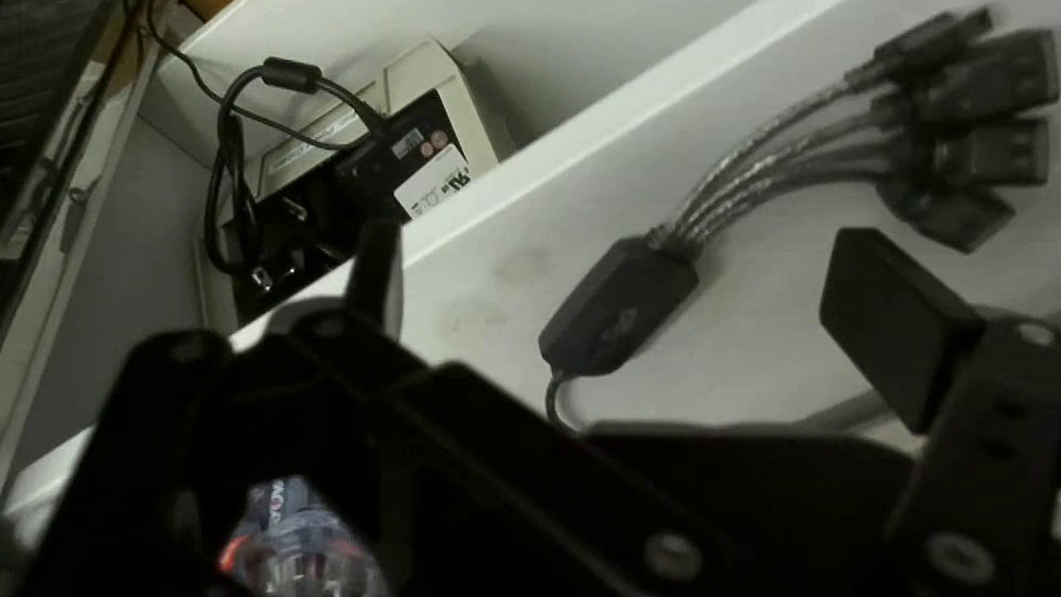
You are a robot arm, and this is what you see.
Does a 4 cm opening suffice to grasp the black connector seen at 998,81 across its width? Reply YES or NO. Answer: YES
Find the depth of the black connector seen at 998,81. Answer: Its depth is about 19.2 cm.
